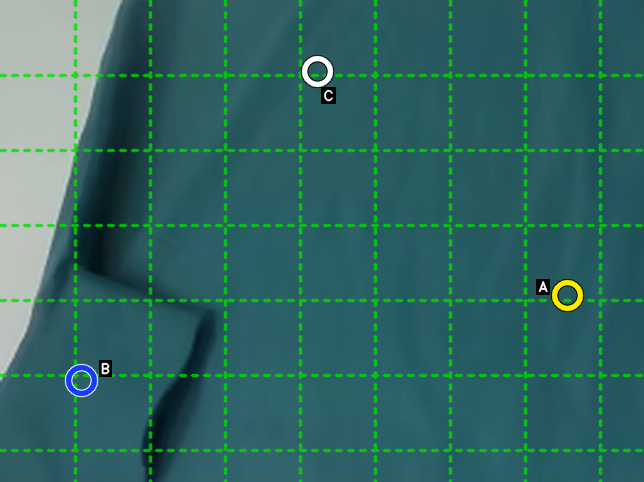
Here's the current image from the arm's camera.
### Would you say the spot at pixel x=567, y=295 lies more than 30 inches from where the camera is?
no

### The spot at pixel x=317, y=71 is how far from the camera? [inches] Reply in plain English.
Estimated at 20.8 inches.

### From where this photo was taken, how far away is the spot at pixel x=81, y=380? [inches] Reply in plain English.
Looks like 21.2 inches.

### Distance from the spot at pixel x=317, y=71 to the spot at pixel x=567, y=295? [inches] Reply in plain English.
~6.3 inches

